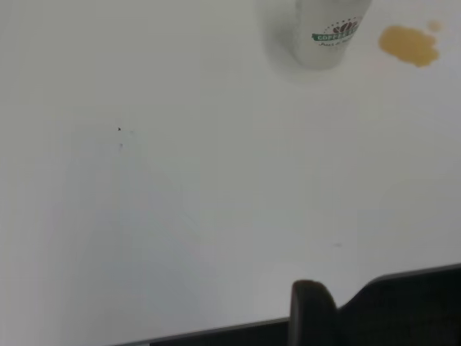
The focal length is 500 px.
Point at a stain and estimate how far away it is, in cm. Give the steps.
Location: (408, 44)
Edges: (382, 32), (437, 58)
Apparent size = √((437 − 382)² + (58 − 32)²) = 61 px
Physical size ≈ 7.1 cm
Distance = focal length × physical size / apparent size = 500 × 7.1 / 61 = 58.2 cm
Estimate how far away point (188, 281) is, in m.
0.49
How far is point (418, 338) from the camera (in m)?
1.38
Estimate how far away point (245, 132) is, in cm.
56.2
